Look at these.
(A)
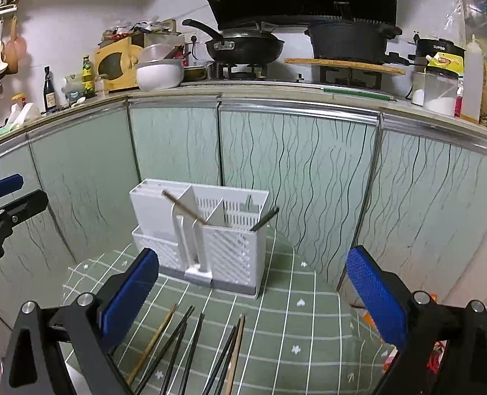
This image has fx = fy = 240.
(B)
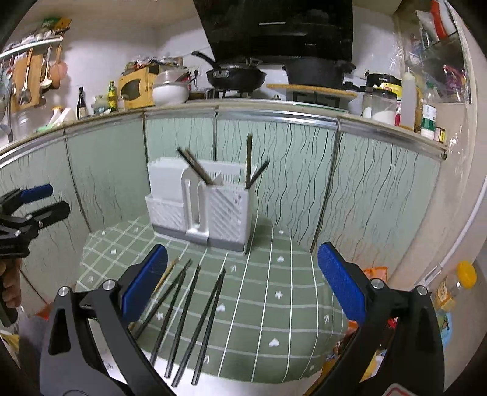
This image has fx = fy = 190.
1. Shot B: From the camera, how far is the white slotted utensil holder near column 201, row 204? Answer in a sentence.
It's about 368 mm away.
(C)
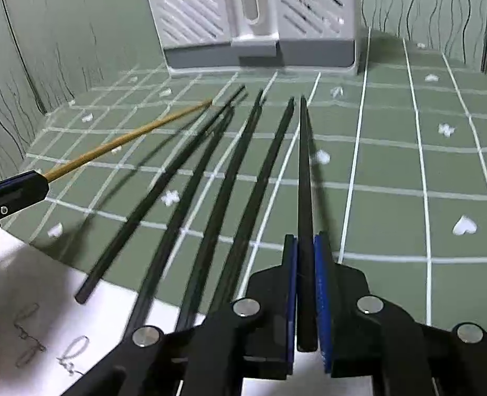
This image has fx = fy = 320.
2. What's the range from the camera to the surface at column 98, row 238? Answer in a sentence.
I'd say 217 mm.
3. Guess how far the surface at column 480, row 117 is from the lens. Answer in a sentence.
The surface at column 480, row 117 sits about 215 mm away.
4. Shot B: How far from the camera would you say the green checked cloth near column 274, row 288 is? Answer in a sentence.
It's 322 mm away.
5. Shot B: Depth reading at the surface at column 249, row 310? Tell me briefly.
Depth: 280 mm.
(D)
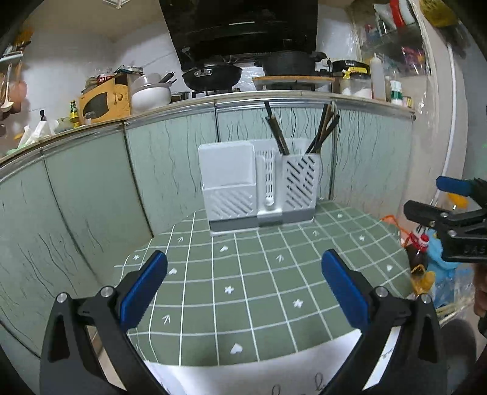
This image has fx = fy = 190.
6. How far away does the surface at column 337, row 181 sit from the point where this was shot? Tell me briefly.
Close to 699 mm.
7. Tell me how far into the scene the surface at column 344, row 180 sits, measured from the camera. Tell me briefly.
About 693 mm.
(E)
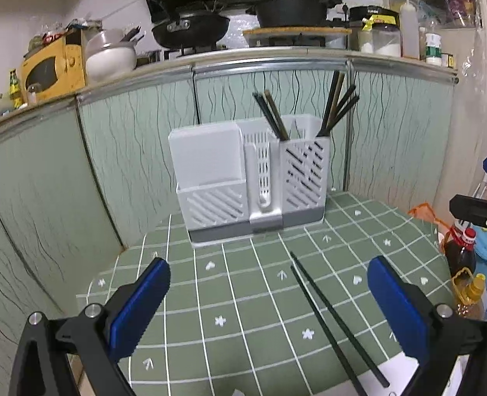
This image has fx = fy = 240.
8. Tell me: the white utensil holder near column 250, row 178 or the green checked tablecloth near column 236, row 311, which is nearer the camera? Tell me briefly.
Going with the green checked tablecloth.
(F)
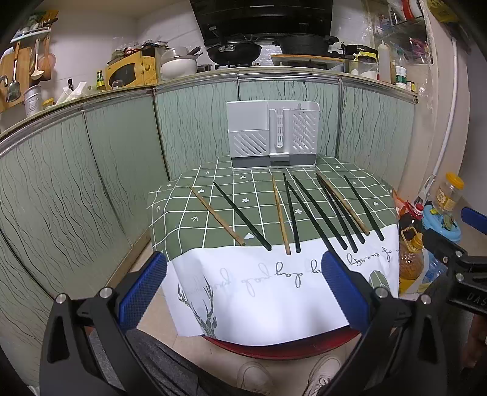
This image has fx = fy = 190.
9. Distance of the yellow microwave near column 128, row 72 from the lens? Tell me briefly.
Looks like 830 mm.
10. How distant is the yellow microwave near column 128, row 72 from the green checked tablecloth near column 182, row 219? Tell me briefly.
About 1197 mm.
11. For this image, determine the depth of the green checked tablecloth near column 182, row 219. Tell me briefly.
About 334 mm from the camera.
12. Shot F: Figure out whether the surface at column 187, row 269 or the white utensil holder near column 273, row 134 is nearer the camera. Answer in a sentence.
I'd say the surface at column 187, row 269.
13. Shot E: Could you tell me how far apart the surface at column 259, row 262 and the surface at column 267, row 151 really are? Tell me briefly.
Best guess: 165 mm.
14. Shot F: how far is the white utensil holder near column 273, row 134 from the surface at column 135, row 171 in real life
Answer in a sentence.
That's roughly 655 mm.
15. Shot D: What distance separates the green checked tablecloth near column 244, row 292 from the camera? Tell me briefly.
263 mm from the camera.
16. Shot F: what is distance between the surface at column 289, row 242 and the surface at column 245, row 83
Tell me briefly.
roughly 713 mm
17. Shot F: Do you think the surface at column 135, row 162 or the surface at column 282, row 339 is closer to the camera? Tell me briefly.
the surface at column 282, row 339
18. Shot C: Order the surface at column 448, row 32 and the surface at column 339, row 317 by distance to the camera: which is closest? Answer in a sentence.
I'd say the surface at column 339, row 317.
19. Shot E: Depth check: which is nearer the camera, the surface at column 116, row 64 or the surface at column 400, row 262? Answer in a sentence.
It looks like the surface at column 400, row 262 is nearer.
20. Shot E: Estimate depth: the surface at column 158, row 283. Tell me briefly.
Approximately 101 mm.
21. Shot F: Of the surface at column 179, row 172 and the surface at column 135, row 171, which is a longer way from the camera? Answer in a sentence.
The surface at column 179, row 172 is deeper.
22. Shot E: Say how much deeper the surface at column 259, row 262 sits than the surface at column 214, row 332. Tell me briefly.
Roughly 96 mm farther from the camera.
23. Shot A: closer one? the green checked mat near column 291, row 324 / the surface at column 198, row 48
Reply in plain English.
The green checked mat near column 291, row 324, by the look of it.
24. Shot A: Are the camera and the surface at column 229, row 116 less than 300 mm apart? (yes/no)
no
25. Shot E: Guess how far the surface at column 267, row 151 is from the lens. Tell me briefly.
About 336 mm.
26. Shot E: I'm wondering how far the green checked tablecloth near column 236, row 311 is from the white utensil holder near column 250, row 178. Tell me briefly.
Close to 189 mm.
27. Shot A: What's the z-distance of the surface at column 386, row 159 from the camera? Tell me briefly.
About 480 mm.
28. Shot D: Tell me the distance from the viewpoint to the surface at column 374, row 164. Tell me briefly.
641 mm.
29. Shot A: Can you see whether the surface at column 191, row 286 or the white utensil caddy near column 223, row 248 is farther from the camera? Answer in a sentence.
The surface at column 191, row 286 sits farther back.
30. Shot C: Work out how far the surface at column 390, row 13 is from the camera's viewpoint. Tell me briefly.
Close to 507 mm.
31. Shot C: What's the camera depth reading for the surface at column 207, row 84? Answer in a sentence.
Its depth is about 347 mm.
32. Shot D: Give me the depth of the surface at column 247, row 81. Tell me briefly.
Looks like 1056 mm.
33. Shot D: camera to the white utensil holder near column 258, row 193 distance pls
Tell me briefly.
Depth: 375 mm.
